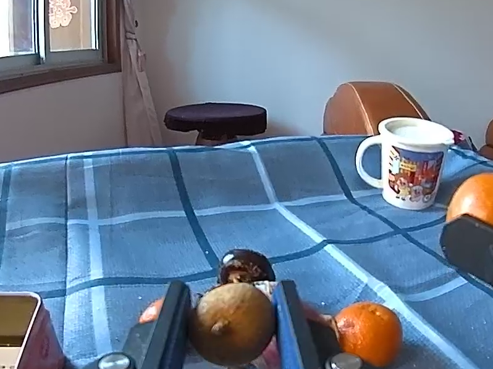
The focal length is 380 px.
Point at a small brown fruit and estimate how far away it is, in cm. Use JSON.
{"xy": [231, 325], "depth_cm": 10.2}
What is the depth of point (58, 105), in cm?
170.2
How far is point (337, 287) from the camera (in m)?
0.290
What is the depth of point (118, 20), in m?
2.140
